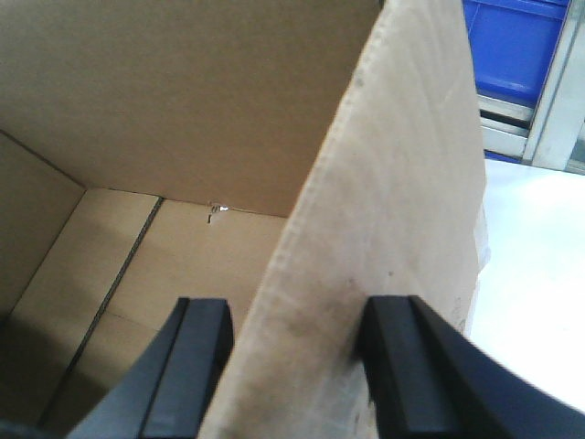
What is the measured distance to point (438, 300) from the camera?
175mm

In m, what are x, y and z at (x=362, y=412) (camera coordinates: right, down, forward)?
(0.020, 0.058, 0.124)

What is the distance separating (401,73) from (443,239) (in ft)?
0.271

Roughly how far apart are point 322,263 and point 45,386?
1.189ft

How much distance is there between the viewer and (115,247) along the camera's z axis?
40.3cm

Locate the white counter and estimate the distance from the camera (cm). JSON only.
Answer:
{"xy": [539, 275], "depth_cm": 57.1}

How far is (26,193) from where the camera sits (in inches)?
15.64

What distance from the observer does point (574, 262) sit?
58.1cm

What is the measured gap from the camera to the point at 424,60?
11.3cm

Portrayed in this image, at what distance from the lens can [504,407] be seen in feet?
0.210

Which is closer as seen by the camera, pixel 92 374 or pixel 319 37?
pixel 319 37

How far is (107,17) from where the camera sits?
0.617 ft

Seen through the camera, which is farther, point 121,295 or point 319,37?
point 121,295

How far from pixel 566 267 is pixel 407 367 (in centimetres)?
60.1

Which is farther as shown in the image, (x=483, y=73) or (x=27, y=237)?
(x=483, y=73)

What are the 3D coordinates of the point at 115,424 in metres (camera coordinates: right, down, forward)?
(-0.025, 0.032, 0.065)

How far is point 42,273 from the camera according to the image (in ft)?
1.350
